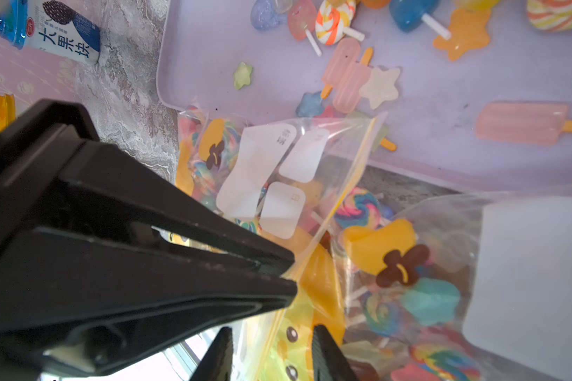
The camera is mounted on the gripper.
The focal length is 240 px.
**Vertically, in the gripper's view, how far is the ziploc bag at x=472, y=285 from the jaws' center line? A rough figure will do. Don't use digits.**
up by three centimetres

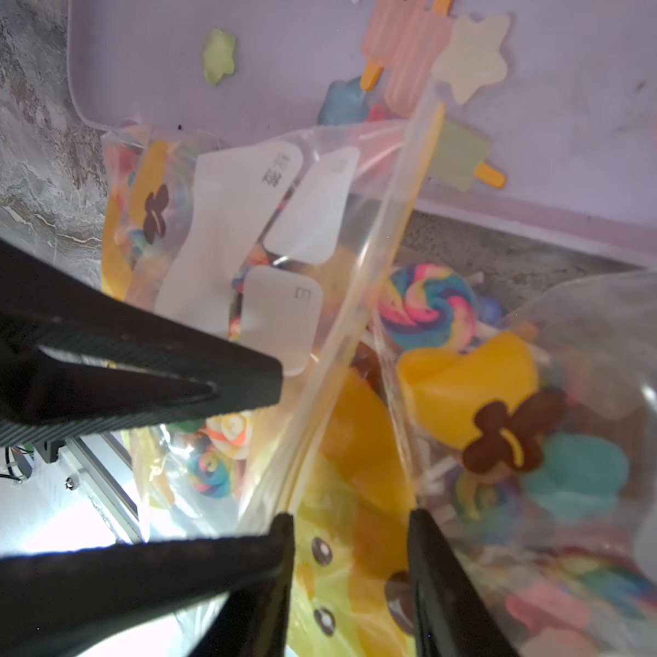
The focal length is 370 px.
**Vertically, in the gripper's view, how far is the lilac tray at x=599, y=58 from the jaws' center line? A rough figure will do. Don't use digits.**
up by ten centimetres

